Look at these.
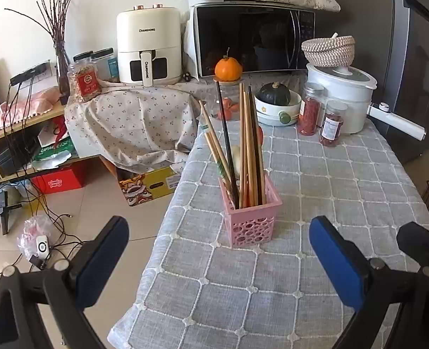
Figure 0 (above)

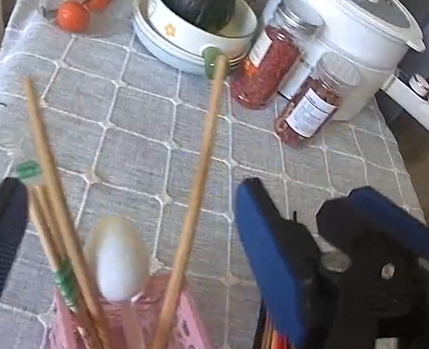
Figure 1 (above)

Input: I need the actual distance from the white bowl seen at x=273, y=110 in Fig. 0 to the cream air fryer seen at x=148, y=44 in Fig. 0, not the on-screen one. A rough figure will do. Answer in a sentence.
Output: I get 453 millimeters.
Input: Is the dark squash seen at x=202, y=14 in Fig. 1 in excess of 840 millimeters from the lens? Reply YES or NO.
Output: NO
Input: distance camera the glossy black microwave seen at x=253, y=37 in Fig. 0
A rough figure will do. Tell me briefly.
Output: Maybe 616 millimeters.
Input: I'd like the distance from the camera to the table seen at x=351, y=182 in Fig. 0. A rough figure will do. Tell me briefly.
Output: 435 millimeters from the camera.
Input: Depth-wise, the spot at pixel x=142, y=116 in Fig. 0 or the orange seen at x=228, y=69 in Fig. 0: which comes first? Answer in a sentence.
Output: That would be the orange seen at x=228, y=69 in Fig. 0.
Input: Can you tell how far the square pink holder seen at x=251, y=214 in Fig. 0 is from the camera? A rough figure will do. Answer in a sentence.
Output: It's roughly 292 millimeters from the lens.
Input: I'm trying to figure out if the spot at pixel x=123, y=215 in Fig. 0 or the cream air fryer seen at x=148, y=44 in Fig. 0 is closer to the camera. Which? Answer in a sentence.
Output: The cream air fryer seen at x=148, y=44 in Fig. 0 sits closer.
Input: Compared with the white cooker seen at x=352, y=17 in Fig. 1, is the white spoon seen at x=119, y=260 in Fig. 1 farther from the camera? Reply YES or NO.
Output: NO
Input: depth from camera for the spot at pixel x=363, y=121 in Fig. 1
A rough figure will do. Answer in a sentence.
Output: It's 624 millimeters away.
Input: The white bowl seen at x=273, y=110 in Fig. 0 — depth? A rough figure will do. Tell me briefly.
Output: Somewhere near 587 millimeters.
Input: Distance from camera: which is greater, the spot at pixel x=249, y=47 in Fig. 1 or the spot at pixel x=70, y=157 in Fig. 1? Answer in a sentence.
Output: That's the spot at pixel x=249, y=47 in Fig. 1.
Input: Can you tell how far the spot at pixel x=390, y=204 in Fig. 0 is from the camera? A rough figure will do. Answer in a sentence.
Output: Its depth is about 367 millimeters.
